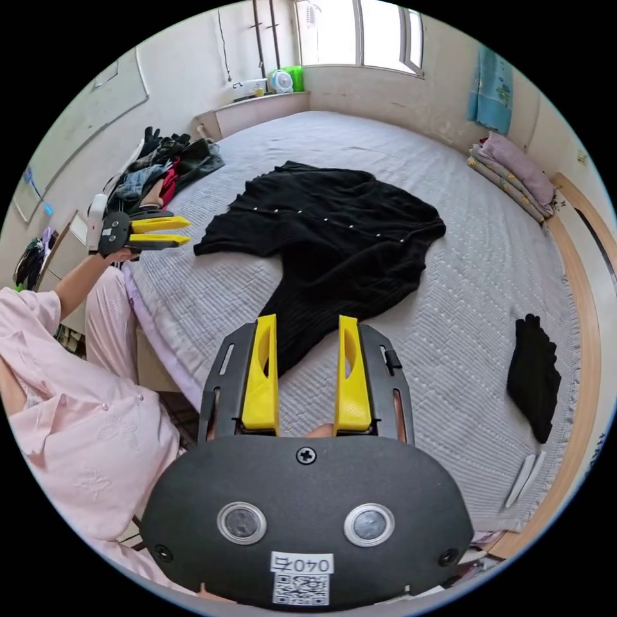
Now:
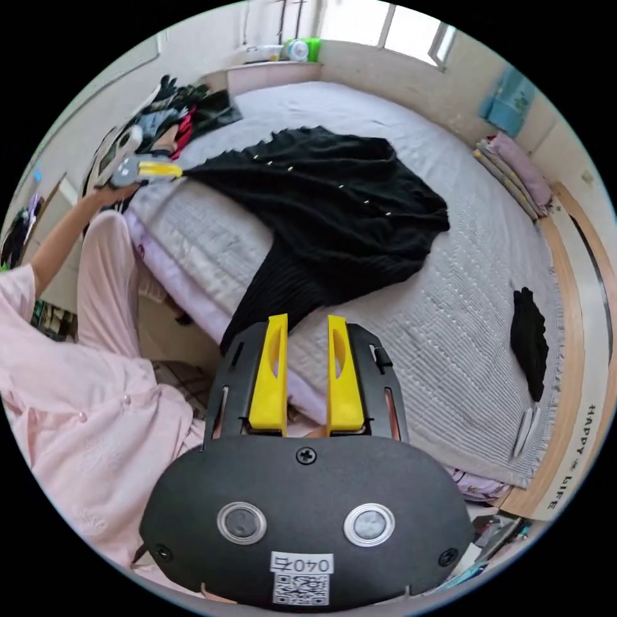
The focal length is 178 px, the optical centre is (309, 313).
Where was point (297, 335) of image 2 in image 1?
hidden
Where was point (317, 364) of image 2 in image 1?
hidden
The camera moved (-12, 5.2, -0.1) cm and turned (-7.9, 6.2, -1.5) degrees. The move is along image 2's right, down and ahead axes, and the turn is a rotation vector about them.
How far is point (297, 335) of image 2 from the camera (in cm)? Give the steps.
Match in image 1: hidden, so can't triangulate
Depth by eye: about 22.9 cm
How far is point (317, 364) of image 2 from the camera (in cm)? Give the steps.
Match in image 1: hidden, so can't triangulate
Depth by eye: about 22.2 cm
